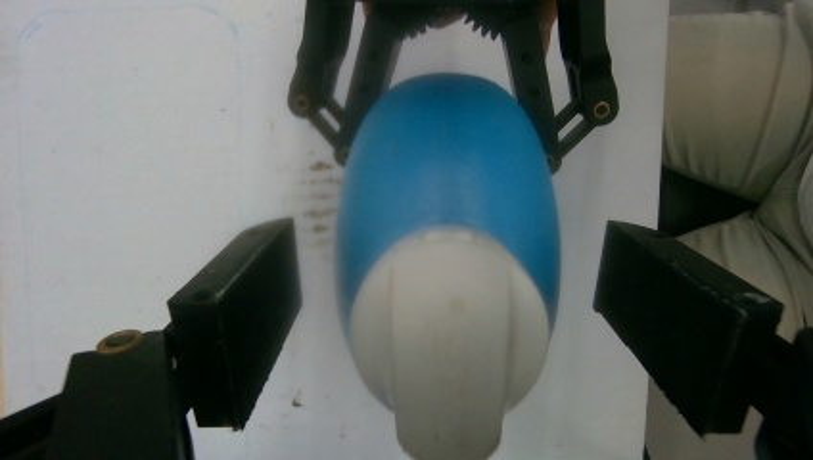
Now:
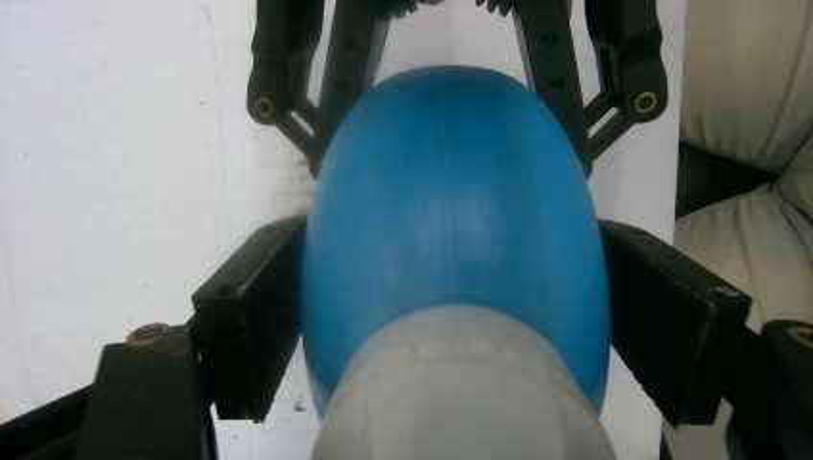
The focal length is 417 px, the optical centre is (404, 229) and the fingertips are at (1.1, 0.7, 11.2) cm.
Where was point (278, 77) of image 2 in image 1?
[315, 80]
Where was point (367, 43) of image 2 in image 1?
[386, 56]
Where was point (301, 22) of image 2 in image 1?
[335, 37]
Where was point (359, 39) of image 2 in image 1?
[380, 53]
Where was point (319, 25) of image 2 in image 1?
[346, 42]
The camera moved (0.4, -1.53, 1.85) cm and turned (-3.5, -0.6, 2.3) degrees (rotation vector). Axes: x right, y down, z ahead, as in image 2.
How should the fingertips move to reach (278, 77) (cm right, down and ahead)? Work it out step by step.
Same point in image 1: (315, 80)
Lens distortion: small
With the camera's turn undone = (315, 80) rotated by (3.5, 0.6, -2.3) degrees = (311, 55)
Disparity in x = 311 − 278 = 33 px
Pixels from centre = 311 − 404 = -93 px
Depth = (focal length × move right − pixels from centre × move ahead) / disparity = (417 × 0.4 − (-93) × 1.85) / 33 = (166.8 − (-172.05)) / 33 = 338.85 / 33 = 10.3 cm
Right of the camera = (x − centre x) × depth / focal length = (278 − 404) × 10.3 / 417 = -3.1 cm
Down from the camera = (y − centre y) × depth / focal length = (77 − 229) × 10.3 / 417 = -3.8 cm
From the fingertips = (right, down, depth) − fingertips = (-3.1, -3.8, 10.3) − (1.1, 0.7, 11.2) = (-4.2, -4.5, -0.9) cm
Would the fingertips close on that exact spot? no
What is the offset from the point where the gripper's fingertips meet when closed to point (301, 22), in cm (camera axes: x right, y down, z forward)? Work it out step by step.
Same point in image 1: (335, 37)
Lens distortion: small
With the camera's turn undone = (335, 37) rotated by (3.5, 0.6, -2.3) degrees = (329, 9)
Disparity in x = 329 − 301 = 28 px
Pixels from centre = 329 − 404 = -75 px
Depth = (focal length × move right − pixels from centre × move ahead) / disparity = (417 × 0.4 − (-75) × 1.85) / 28 = (166.8 − (-138.75)) / 28 = 305.55 / 28 = 10.9 cm
Right of the camera = (x − centre x) × depth / focal length = (301 − 404) × 10.9 / 417 = -2.7 cm
Down from the camera = (y − centre y) × depth / focal length = (22 − 229) × 10.9 / 417 = -5.4 cm
From the fingertips = (right, down, depth) − fingertips = (-2.7, -5.4, 10.9) − (1.1, 0.7, 11.2) = (-3.8, -6.1, -0.3) cm
Would the fingertips close on that exact spot? no
